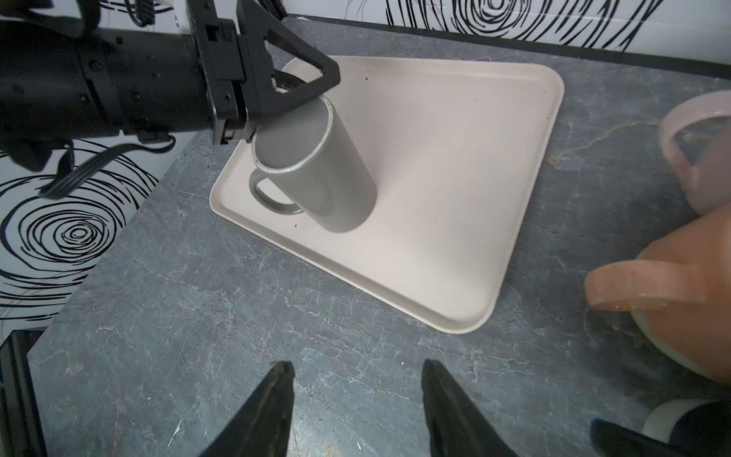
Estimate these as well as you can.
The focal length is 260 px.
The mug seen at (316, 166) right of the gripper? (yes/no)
no

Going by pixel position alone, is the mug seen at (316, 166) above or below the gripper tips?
The mug seen at (316, 166) appears above the gripper tips in the 2D image.

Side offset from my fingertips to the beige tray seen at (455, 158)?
10.8 centimeters to the right, more or less.

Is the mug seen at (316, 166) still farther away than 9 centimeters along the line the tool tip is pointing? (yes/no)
yes

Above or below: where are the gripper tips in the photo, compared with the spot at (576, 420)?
In the photo, the gripper tips are above the spot at (576, 420).

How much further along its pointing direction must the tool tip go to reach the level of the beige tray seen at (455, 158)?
Looks like 20.9 centimeters.

